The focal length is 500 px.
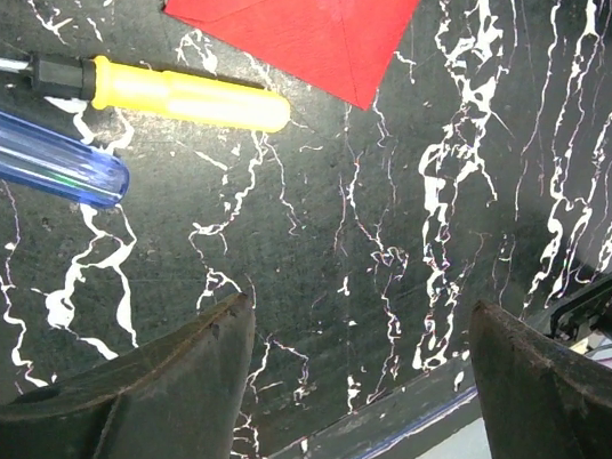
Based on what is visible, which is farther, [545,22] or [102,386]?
[545,22]

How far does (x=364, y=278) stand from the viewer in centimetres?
32.6

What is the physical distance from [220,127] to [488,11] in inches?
6.56

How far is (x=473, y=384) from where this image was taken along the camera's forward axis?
47.8 cm

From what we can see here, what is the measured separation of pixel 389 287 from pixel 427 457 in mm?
260

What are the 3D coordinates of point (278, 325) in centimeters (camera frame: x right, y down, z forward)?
(-1.6, 6.0, 30.9)

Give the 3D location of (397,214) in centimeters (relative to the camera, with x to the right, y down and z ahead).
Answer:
(6.0, -1.0, 31.3)

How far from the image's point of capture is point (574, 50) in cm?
32.2

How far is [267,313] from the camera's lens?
11.83 inches

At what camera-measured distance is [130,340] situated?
0.866 feet

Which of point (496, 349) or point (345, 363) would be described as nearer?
point (496, 349)

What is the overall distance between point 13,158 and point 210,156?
0.259 feet

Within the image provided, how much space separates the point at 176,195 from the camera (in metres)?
0.239

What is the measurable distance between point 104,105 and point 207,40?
5.1 centimetres

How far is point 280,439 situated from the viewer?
363 mm

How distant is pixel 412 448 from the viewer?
470mm

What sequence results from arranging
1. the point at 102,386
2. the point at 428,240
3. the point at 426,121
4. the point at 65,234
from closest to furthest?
the point at 102,386 < the point at 65,234 < the point at 426,121 < the point at 428,240
